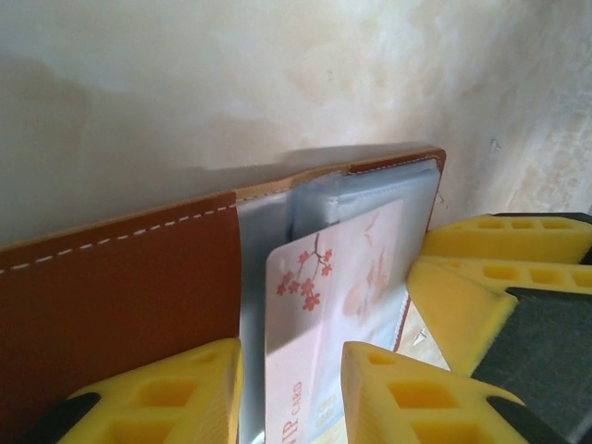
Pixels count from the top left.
Camera-wise, the card holder located at (120, 287) or the surface at (325, 184), which is closer? Answer in a sentence.
=> From the camera's viewpoint, the closer of the card holder located at (120, 287) and the surface at (325, 184) is the card holder located at (120, 287).
Which is farther out, the pale pink credit card located at (324, 305) or the surface at (117, 298)? Answer in a sentence.
=> Looking at the pale pink credit card located at (324, 305) and the surface at (117, 298), the one further back is the pale pink credit card located at (324, 305).
Looking at this photo, what's the depth of the surface at (511, 60)? Answer in a sentence.
=> In this image, the depth of the surface at (511, 60) is roughly 162 mm.
which of the surface at (398, 88) and the surface at (241, 30) does the camera see from farther away
Answer in a sentence.
=> Of the surface at (398, 88) and the surface at (241, 30), the one farther from the camera is the surface at (398, 88).
Of the surface at (511, 407) and the surface at (569, 427), which is a longer way from the camera? Answer in a sentence.
=> Between the surface at (511, 407) and the surface at (569, 427), the more distant from the lens is the surface at (569, 427).
How far is the pale pink credit card located at (324, 305) from the surface at (117, 298)? Answer in a sentence.
=> The real-world distance between the pale pink credit card located at (324, 305) and the surface at (117, 298) is approximately 55 mm.
Give the 3D distance separating the card holder located at (120, 287) and the surface at (241, 30). Answer in a sentence.
=> The surface at (241, 30) lies at a distance from the card holder located at (120, 287) of about 56 mm.
